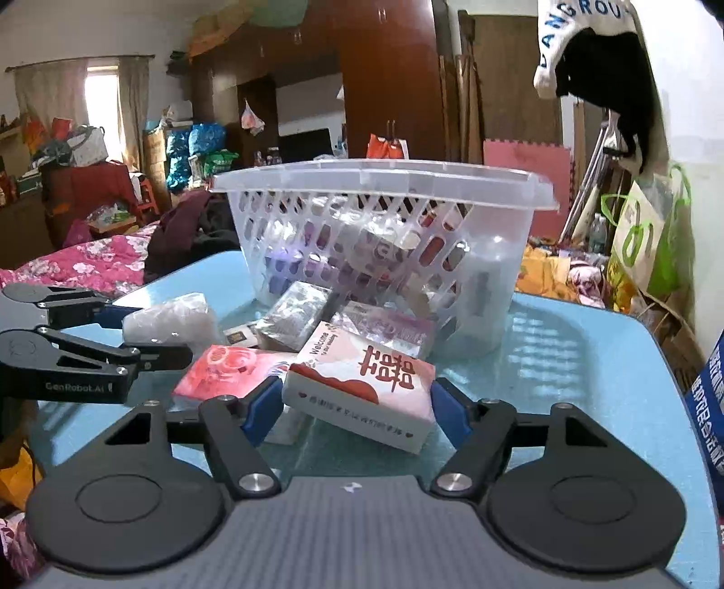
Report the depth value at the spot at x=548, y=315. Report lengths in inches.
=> 11.4in
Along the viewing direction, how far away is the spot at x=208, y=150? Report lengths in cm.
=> 275.9cm
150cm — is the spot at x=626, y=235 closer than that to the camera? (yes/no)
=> yes
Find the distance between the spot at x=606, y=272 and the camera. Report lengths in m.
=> 1.010m
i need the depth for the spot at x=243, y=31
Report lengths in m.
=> 2.336m
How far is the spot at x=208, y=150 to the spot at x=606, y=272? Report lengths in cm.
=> 322.0cm
